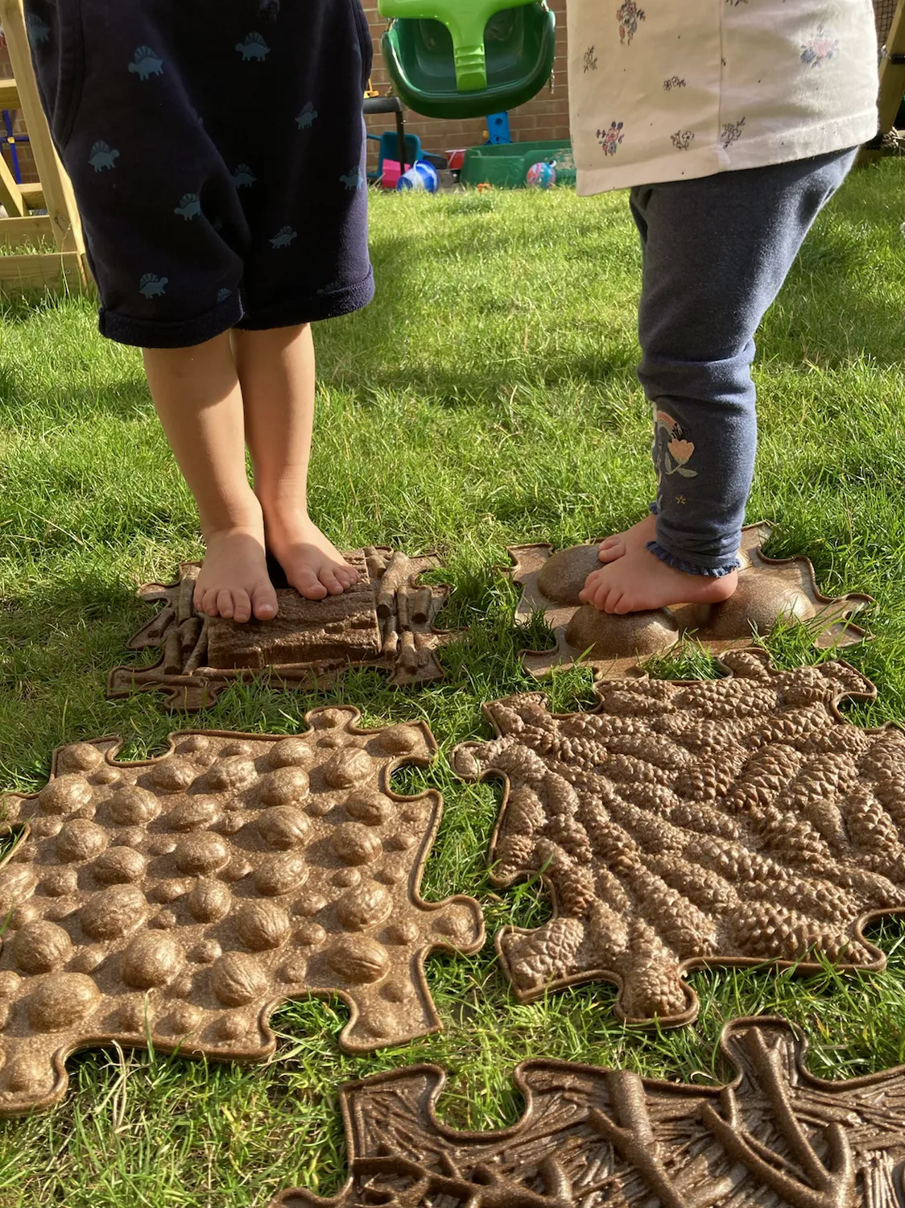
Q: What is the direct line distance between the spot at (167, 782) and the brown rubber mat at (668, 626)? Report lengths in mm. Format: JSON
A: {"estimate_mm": 426}
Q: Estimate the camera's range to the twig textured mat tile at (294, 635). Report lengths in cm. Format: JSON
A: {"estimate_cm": 121.2}
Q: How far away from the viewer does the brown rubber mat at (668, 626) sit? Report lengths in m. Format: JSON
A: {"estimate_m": 1.209}
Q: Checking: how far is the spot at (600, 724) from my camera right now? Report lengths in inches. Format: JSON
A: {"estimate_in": 43.6}
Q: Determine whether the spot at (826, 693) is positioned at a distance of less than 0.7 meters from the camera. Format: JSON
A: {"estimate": false}
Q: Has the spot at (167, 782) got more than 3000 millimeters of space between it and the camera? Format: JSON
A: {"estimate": false}
